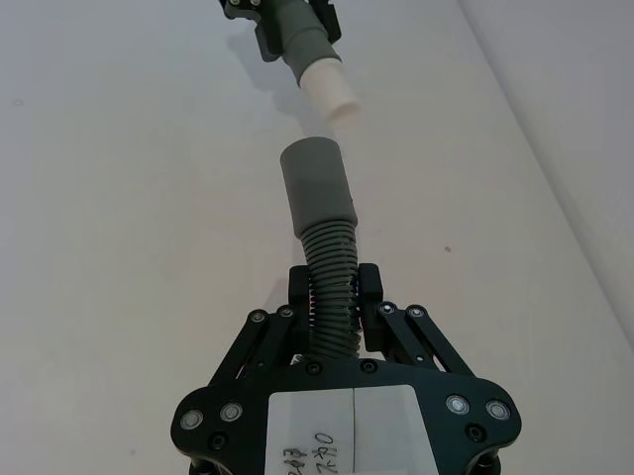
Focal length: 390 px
1. Who's closer to the camera, the surface at (183, 344) or the surface at (477, 21)?
The surface at (183, 344)
2. Who's closer to the camera, the surface at (72, 362) or the surface at (20, 180)?
The surface at (72, 362)
3. Who's closer to the camera, the surface at (136, 72) or the surface at (267, 333)?
The surface at (267, 333)
4. From this vantage point, how far off is the surface at (246, 237)? Use mm.
Roughly 268 mm
5. Distance of the surface at (20, 180) relative to the surface at (136, 72)? Use mm.
Roughly 116 mm
